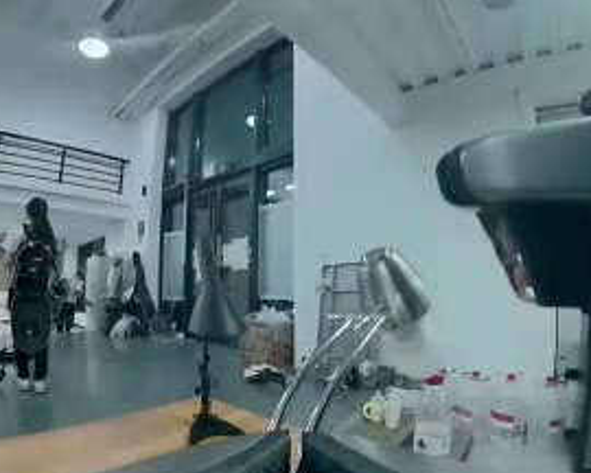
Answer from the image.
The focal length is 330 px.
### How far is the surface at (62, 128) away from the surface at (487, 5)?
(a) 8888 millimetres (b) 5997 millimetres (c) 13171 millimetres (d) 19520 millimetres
b

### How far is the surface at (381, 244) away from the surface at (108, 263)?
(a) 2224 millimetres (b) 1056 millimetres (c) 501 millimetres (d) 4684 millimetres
d

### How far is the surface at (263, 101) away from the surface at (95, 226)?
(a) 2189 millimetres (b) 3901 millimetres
b

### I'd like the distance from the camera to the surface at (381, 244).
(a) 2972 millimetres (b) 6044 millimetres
a

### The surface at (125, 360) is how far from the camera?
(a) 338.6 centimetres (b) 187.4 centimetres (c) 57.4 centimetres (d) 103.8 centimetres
a

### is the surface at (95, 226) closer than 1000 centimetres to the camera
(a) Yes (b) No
a

